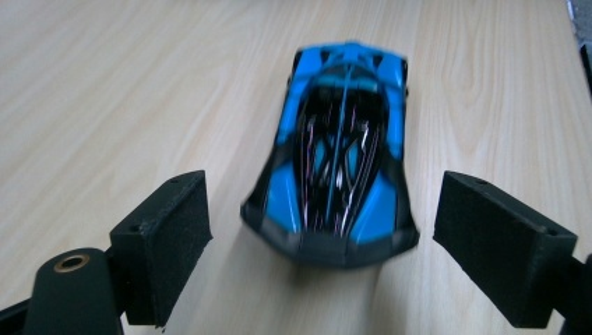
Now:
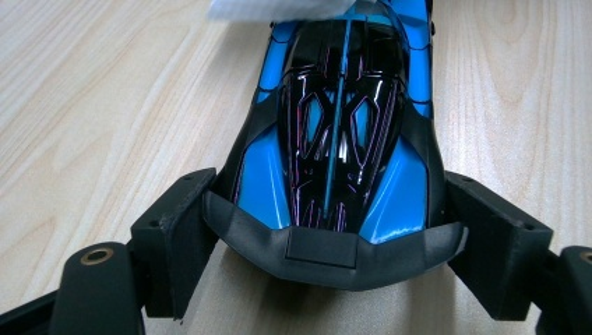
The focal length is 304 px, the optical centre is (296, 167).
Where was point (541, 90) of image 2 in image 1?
[490, 142]
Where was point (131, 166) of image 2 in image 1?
hidden
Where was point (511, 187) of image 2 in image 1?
hidden
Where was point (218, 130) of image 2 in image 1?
[241, 167]
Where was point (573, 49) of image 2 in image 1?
[514, 112]
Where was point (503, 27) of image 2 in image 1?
[463, 92]
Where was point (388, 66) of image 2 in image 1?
[372, 126]
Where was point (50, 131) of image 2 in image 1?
[107, 164]
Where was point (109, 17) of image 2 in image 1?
[153, 72]
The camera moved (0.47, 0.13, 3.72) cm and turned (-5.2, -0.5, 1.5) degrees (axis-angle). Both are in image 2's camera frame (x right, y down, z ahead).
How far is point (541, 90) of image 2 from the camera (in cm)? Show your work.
In image 1: (490, 142)
Lens distortion: small
Without the rotation = (490, 142) rotated by (5.2, 0.5, -1.5) degrees = (495, 108)
Shift in x = 495 - 541 = -46 px
Pixels from centre = 495 - 296 = 199 px
Depth = (focal length * move right - pixels from centre * move ahead) / shift = (304 * 0.47 - 199 * 3.72) / (-46) = (142.88 - 740.28) / (-46) = -597.4 / (-46) = 13.0 cm
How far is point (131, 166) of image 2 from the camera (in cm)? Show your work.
In image 1: hidden, so can't triangulate
Depth by eye ~ 12.8 cm
